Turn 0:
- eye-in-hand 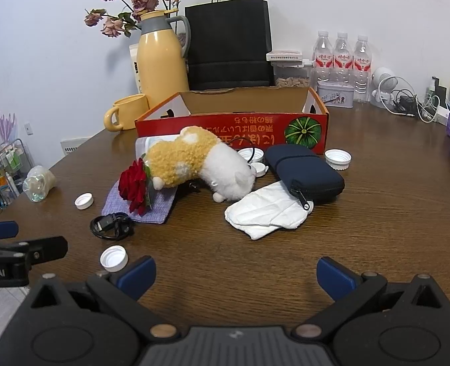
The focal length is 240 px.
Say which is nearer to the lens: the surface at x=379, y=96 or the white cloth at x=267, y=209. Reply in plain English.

Between the surface at x=379, y=96 and the white cloth at x=267, y=209, the one more in the foreground is the white cloth at x=267, y=209.

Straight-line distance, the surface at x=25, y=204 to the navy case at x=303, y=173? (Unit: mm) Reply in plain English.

The surface at x=25, y=204 and the navy case at x=303, y=173 sit about 493 mm from each other.

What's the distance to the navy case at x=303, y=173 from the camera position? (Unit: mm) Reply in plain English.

The distance between the lens and the navy case at x=303, y=173 is 273 mm.

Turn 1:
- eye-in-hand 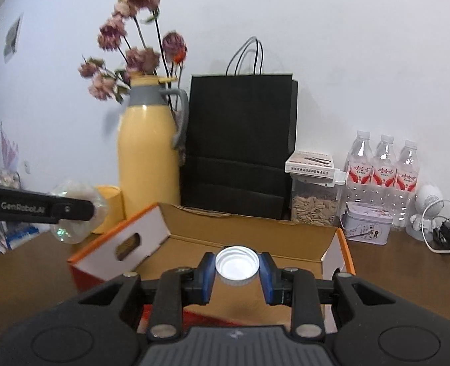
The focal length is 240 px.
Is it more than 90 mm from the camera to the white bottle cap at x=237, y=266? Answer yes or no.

yes

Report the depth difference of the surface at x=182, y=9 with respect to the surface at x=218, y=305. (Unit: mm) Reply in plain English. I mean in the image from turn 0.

How much farther the surface at x=182, y=9 is than the surface at x=218, y=305 from the camera: 518 mm.

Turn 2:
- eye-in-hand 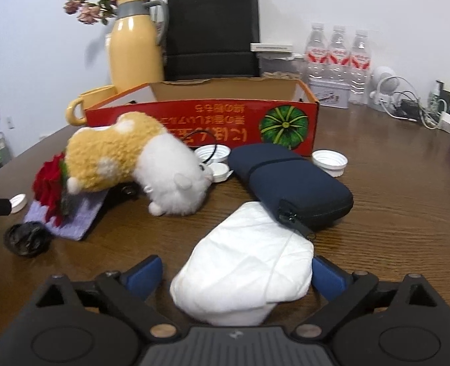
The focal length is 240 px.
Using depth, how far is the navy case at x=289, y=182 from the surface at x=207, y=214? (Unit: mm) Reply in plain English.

The distance from the navy case at x=289, y=182 to the surface at x=207, y=214 is 74 mm.

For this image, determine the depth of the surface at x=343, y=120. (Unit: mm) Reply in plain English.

In camera coordinates, the surface at x=343, y=120 has a depth of 452 mm.

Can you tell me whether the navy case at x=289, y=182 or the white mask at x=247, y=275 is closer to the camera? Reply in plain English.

Out of the navy case at x=289, y=182 and the white mask at x=247, y=275, closest to the camera is the white mask.

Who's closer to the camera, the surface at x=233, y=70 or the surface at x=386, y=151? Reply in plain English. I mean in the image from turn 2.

Comparing the surface at x=233, y=70 with the surface at x=386, y=151, the nearer to the camera is the surface at x=386, y=151.

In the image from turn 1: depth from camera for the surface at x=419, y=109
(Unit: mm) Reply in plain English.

In camera coordinates, the surface at x=419, y=109 has a depth of 443 mm.

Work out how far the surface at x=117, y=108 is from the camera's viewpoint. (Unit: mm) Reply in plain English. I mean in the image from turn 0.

The distance between the lens and the surface at x=117, y=108 is 582 mm.

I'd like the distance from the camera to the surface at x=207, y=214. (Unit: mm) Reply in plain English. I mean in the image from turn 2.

The camera is separated from the surface at x=207, y=214 by 210 mm.

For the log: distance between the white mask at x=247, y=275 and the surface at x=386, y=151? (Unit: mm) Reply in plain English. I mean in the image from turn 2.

The surface at x=386, y=151 lies at a distance from the white mask at x=247, y=275 of about 328 mm.

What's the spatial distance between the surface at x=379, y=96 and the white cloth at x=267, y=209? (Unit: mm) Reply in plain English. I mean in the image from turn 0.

The straight-line distance between the surface at x=379, y=96 and the white cloth at x=267, y=209 is 645 mm.

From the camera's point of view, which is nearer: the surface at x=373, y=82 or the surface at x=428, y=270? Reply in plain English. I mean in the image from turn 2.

Between the surface at x=373, y=82 and the surface at x=428, y=270, the one closer to the camera is the surface at x=428, y=270.

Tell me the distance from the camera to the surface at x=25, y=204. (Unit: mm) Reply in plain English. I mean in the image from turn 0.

Looking through the camera, the surface at x=25, y=204 is about 365 mm away.

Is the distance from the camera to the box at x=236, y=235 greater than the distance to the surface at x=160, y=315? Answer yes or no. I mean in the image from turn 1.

yes

